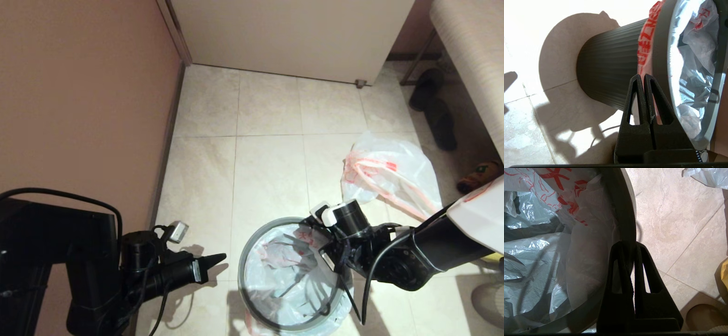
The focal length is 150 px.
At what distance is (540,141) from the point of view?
366 millimetres

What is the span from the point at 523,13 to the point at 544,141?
0.28m

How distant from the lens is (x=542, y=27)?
0.34 m

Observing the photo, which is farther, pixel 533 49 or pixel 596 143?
pixel 596 143

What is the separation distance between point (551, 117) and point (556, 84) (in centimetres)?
7.9

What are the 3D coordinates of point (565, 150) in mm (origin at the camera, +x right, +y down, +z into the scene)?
(-131, 174, 409)

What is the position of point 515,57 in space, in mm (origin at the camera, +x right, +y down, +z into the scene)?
(-199, -53, 320)

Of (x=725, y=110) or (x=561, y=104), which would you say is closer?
(x=561, y=104)

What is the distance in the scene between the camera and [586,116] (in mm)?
437

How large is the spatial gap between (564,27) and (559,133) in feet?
0.84

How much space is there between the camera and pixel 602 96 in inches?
13.47

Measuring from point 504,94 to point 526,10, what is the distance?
6.86 inches

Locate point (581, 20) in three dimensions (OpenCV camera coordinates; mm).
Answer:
(-87, -160, 390)

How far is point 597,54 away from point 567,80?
0.389ft

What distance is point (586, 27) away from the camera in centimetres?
40.1

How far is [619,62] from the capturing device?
26.5 centimetres

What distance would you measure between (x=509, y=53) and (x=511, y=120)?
136mm

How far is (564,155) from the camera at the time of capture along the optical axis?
0.41 metres

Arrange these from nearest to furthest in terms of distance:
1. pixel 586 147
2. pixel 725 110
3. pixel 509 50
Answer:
pixel 509 50 < pixel 586 147 < pixel 725 110

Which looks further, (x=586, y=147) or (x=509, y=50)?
(x=586, y=147)

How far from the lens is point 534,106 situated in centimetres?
35.1

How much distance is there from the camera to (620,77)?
0.27m

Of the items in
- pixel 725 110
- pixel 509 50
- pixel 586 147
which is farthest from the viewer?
pixel 725 110
